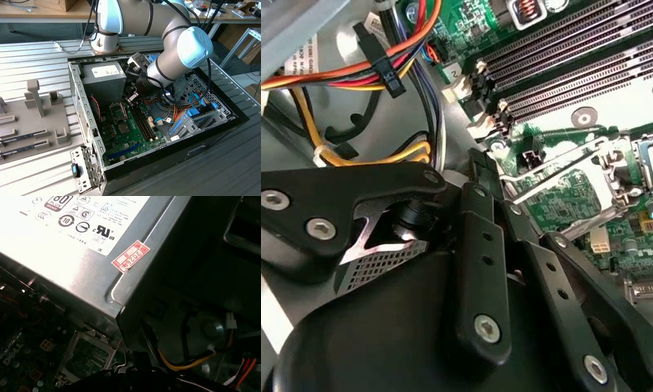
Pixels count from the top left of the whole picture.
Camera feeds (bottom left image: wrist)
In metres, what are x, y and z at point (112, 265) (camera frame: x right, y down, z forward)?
(-0.007, -0.011, 0.061)

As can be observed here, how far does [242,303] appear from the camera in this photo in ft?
0.549

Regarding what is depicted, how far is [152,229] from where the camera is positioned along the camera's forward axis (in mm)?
67

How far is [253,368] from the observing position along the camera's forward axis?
14.3 cm

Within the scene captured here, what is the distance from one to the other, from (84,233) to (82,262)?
0.013m

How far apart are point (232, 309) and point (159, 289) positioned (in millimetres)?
90

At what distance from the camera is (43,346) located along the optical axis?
17.9 cm

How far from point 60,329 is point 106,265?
0.525 feet

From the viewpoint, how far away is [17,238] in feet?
0.216

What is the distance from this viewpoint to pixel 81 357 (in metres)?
0.183

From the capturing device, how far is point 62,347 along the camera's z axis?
187 millimetres

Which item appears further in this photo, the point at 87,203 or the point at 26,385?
the point at 26,385

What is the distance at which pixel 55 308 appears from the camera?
0.208 metres

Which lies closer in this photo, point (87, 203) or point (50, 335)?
point (87, 203)

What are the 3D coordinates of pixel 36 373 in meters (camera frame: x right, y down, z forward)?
(-0.101, 0.084, 0.171)

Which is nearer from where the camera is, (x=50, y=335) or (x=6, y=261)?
(x=6, y=261)
